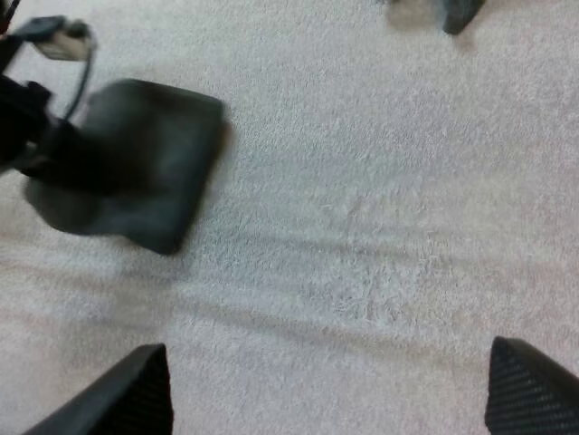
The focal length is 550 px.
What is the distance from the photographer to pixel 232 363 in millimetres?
430

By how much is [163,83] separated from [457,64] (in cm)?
30.7

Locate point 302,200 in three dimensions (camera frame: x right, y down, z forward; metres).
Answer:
(0.006, -0.021, 0.466)

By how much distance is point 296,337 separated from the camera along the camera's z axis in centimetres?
41.8

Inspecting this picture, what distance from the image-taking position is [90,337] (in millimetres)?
493

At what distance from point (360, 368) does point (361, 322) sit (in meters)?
0.03

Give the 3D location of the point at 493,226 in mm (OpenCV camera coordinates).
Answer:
(141, 0, 397)

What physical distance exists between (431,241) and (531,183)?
8.1 cm

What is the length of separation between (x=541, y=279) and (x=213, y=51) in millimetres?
396

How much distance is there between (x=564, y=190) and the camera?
1.273 ft

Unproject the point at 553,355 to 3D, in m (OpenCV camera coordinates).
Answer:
(0.162, 0.082, 0.350)

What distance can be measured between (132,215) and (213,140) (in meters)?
0.10

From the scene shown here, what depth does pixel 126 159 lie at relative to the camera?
1.718ft

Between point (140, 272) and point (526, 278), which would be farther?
point (140, 272)

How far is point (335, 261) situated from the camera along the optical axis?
43.2 centimetres

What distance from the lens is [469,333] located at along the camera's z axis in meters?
0.37

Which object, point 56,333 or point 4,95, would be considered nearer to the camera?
point 4,95

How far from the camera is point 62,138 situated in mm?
445

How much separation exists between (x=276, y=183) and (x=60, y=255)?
0.773 ft

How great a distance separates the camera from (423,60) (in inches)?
18.70
